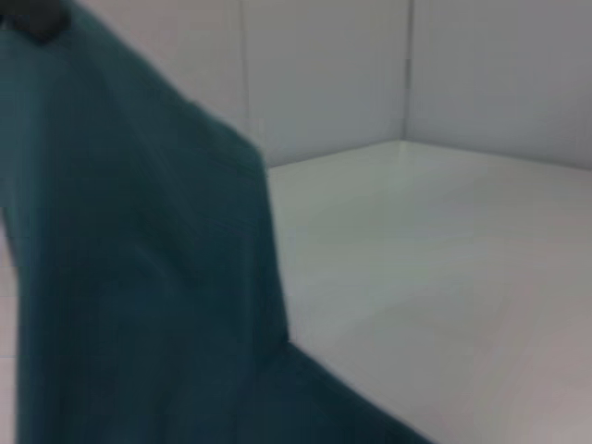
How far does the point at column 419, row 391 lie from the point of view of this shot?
about 346 millimeters
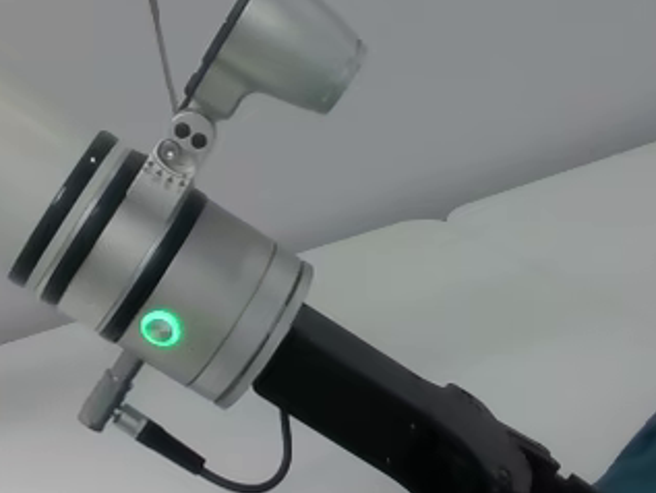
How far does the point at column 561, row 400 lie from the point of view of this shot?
about 620 millimeters
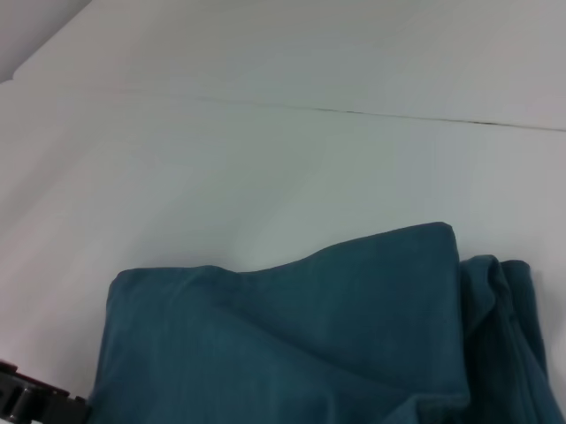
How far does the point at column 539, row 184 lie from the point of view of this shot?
about 342 millimeters
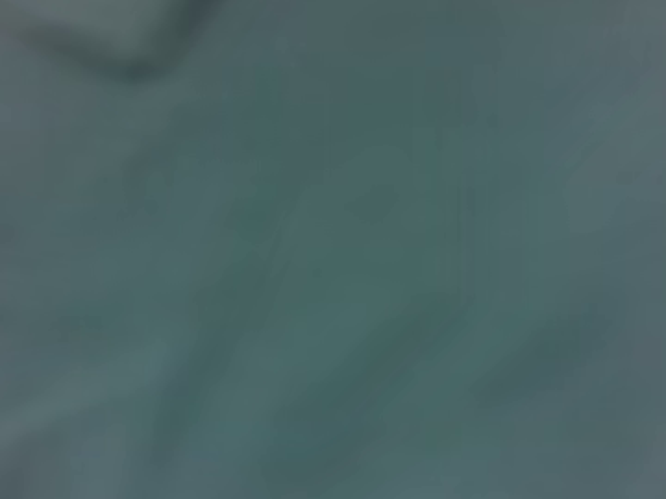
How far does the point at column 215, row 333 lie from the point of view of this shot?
about 263 millimeters
